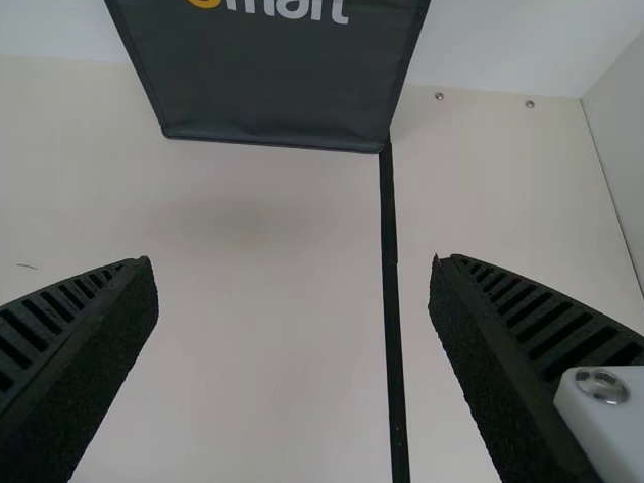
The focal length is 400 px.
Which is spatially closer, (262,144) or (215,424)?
(215,424)

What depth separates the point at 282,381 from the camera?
41.0 cm

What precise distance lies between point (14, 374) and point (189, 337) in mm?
372

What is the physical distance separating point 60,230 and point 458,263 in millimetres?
493

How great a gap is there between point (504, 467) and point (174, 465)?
38.4 centimetres

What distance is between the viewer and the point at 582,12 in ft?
1.642

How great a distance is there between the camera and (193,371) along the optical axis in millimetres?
408

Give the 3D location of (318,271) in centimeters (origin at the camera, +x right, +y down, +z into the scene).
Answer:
(-0.4, 3.4, 46.4)

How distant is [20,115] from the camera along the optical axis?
20.71 inches

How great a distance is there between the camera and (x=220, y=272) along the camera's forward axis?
17.92 inches

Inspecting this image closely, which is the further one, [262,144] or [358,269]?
[262,144]

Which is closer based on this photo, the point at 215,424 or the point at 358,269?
the point at 215,424

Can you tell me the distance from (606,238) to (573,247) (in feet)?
0.173

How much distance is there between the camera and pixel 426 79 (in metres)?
0.597

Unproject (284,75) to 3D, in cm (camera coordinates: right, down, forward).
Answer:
(-4.2, -18.3, 43.9)

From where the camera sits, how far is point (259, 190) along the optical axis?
1.654ft

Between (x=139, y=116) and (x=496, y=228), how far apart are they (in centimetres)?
49.4

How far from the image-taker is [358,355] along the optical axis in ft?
1.401

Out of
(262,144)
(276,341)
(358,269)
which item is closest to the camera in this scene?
(276,341)

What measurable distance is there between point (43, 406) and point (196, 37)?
0.410m

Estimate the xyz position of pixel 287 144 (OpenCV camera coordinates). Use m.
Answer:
(-0.046, -0.128, 0.530)

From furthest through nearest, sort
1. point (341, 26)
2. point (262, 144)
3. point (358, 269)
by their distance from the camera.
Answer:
point (262, 144), point (358, 269), point (341, 26)

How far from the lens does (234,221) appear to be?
0.484m
